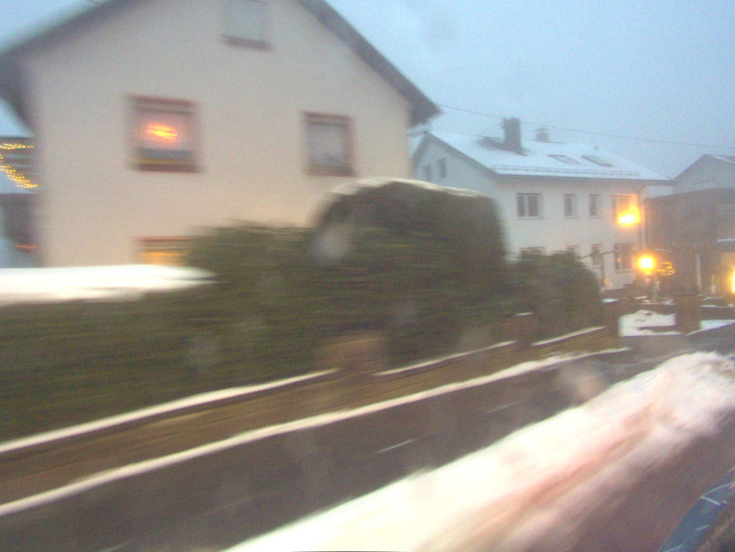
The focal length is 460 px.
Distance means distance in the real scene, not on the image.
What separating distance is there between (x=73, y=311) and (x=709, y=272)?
31.1 meters

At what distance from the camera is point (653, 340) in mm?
10456

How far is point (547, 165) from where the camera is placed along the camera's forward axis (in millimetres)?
25265

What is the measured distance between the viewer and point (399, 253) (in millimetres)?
5160

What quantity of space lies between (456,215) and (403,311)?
1512mm

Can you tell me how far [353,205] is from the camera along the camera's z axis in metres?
5.73

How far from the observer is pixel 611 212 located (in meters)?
27.1

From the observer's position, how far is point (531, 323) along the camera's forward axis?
23.3ft

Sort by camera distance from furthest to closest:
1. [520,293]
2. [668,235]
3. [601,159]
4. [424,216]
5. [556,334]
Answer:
[601,159]
[668,235]
[556,334]
[520,293]
[424,216]

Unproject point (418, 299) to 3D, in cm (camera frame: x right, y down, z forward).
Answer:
(60, 27, 539)

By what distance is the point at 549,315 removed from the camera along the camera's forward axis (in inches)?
294

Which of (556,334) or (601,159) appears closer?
(556,334)

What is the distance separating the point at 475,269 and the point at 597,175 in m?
23.5

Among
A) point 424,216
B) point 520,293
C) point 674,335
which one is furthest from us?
point 674,335

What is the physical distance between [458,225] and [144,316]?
12.9 ft

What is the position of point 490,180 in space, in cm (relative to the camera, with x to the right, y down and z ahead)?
(638, -480, 2397)

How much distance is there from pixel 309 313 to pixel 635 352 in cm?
692

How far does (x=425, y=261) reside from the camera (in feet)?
18.0

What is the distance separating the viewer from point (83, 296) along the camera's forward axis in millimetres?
3135

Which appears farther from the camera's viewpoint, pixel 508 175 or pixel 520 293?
pixel 508 175

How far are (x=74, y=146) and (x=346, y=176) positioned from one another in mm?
5551

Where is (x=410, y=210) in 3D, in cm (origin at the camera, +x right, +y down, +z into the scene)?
(51, -75, 550)

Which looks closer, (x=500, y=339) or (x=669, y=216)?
(x=500, y=339)
